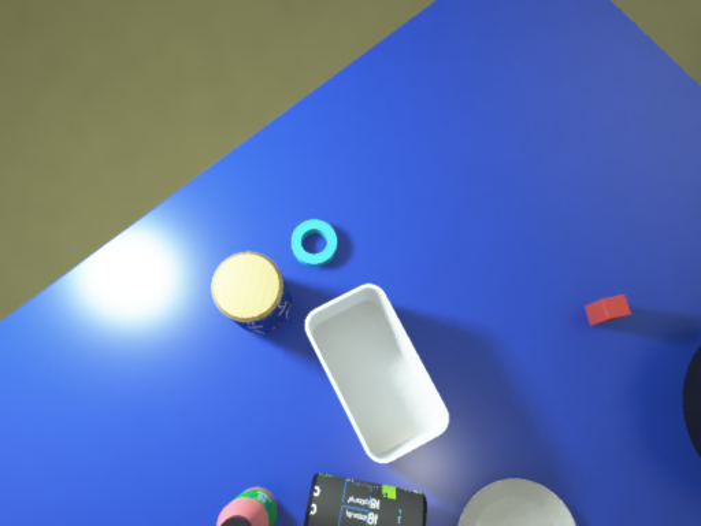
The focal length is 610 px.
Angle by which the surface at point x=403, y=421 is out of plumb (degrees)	90
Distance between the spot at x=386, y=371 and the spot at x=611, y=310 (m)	0.261
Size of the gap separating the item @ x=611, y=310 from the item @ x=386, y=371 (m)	0.212
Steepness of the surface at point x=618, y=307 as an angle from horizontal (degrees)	0
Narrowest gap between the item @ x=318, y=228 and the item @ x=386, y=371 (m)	0.058
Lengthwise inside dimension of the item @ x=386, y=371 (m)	0.164
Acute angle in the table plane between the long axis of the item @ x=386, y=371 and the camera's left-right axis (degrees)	63
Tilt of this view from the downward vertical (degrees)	13
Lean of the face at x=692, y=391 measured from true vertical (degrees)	8
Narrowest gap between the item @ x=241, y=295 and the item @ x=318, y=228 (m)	0.031
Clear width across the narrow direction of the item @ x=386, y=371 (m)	0.085
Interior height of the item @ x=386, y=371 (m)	0.088
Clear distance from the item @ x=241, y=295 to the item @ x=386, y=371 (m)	0.031
